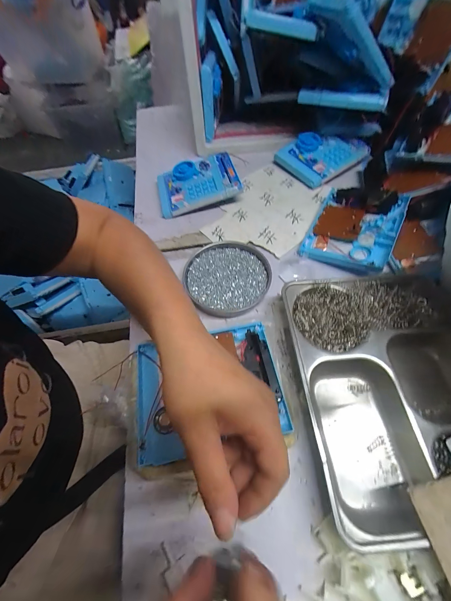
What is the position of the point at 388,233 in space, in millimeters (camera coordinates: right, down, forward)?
(259, -107, 396)

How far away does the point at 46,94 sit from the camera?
1.812 meters

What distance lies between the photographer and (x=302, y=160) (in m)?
0.532

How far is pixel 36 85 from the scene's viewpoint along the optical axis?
1782 mm

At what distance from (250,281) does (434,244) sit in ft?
0.987

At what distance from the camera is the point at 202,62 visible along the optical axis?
0.508m

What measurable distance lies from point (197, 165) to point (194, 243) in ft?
0.623

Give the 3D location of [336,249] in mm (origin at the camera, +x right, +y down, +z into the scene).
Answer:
(188, -86, 420)

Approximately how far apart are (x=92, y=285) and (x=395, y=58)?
2.649ft

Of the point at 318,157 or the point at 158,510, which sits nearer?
the point at 158,510

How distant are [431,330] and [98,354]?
520 millimetres

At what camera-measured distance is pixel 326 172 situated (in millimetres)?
505

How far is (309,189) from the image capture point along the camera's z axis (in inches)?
20.42

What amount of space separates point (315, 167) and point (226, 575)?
59.3 centimetres

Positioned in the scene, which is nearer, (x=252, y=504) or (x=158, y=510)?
(x=252, y=504)

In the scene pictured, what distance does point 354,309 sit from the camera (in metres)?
0.323

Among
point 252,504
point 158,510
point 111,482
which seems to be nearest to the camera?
point 252,504

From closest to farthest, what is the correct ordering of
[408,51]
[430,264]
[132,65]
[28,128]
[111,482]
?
[111,482] → [430,264] → [408,51] → [132,65] → [28,128]

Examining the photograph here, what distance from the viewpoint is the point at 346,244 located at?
41.8cm

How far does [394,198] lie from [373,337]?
247 mm

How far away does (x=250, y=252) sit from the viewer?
0.423 metres

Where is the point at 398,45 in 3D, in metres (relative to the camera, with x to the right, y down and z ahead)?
(0.317, -0.468, 0.457)

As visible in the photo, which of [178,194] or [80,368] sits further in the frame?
[178,194]
